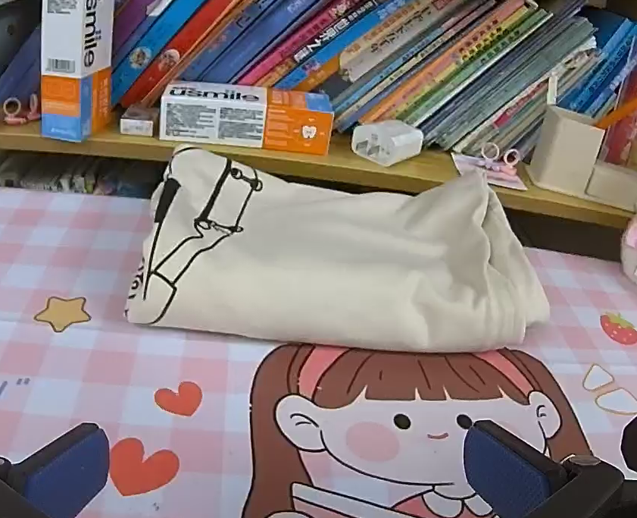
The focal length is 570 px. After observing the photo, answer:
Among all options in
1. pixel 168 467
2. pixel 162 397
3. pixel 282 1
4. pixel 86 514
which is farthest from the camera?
pixel 282 1

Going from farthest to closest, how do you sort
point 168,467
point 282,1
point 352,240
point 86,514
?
point 282,1 > point 352,240 > point 168,467 > point 86,514

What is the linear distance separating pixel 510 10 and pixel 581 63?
3.53 inches

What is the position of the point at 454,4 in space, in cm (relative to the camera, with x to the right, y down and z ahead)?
(12.7, -23.6, 47.6)

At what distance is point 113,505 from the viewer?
217mm

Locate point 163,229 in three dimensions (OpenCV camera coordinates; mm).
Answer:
(-87, -17, 311)

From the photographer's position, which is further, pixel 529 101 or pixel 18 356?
pixel 529 101

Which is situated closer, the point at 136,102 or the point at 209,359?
the point at 209,359

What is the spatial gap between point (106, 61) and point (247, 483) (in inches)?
14.37

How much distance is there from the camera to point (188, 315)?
0.994 feet

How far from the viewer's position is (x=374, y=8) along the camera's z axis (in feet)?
1.493

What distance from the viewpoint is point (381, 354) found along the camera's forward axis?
1.093 feet

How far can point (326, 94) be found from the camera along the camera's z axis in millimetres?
495

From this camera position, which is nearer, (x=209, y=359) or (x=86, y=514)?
(x=86, y=514)

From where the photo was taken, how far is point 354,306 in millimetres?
316

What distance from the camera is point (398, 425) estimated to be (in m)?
0.287

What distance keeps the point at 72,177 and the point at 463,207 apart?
362mm

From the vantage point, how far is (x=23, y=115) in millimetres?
456

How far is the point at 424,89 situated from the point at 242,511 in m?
0.408

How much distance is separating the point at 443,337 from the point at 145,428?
175mm

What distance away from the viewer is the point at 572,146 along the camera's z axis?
48.6 cm

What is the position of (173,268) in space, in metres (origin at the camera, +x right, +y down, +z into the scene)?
(-0.078, 0.005, 0.300)

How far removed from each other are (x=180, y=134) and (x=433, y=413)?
0.992ft
